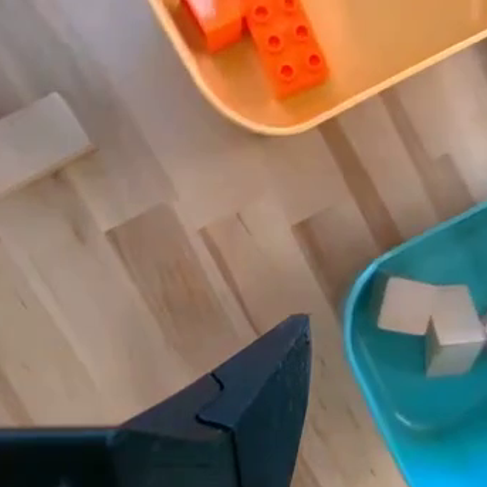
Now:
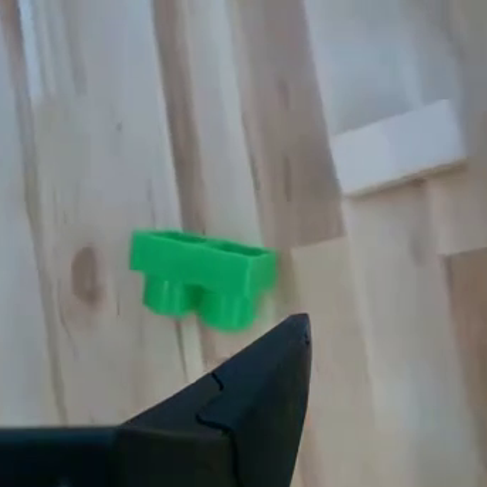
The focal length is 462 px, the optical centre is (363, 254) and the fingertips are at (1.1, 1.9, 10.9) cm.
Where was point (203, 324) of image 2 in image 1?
out of view
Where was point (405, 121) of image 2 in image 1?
[17, 121]
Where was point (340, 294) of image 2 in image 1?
[16, 293]
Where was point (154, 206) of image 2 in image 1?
out of view
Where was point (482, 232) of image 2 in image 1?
[132, 202]
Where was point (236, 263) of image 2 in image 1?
out of view
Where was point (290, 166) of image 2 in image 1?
out of view
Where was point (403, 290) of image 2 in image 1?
[79, 270]
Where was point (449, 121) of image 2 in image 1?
[65, 113]
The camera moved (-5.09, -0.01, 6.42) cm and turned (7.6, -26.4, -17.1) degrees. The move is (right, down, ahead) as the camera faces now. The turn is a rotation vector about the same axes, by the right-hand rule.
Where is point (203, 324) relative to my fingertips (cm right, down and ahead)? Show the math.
In image 1: out of view, so can't triangulate
Depth by eye ≈ 24.8 cm
Right of the camera = (x − centre x) × depth / focal length = (203 − 363) × 24.8 / 462 = -8.6 cm
Down from the camera = (y − centre y) × depth / focal length = (324 − 254) × 24.8 / 462 = 3.8 cm
From the fingertips = (right, down, depth) − fingertips = (-8.6, 3.8, 24.8) − (1.1, 1.9, 10.9) = (-9.7, 1.9, 13.9) cm
Between the fingers? no
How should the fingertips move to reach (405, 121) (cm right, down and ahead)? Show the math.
In image 1: (17, 121)
Lens distortion: small
Without the rotation = (17, 121) rotated by (-7.6, 26.4, 17.1) degrees = (314, 154)
Parallax in x = 314 − 405 = -91 px
Pixels from centre = 314 − 363 = -49 px
Depth = (focal length × move right − pixels from centre × move ahead) / parallax = (462 × (-5.09) − (-49) × 6.42) / (-91) = (-2351.58 − (-314.58)) / (-91) = -2037 / (-91) = 22.4 cm
Right of the camera = (x − centre x) × depth / focal length = (405 − 363) × 22.4 / 462 = 2.0 cm
Down from the camera = (y − centre y) × depth / focal length = (121 − 254) × 22.4 / 462 = -6.4 cm
From the fingertips = (right, down, depth) − fingertips = (2.0, -6.4, 22.4) − (1.1, 1.9, 10.9) = (0.9, -8.3, 11.5) cm
Between the fingers? no
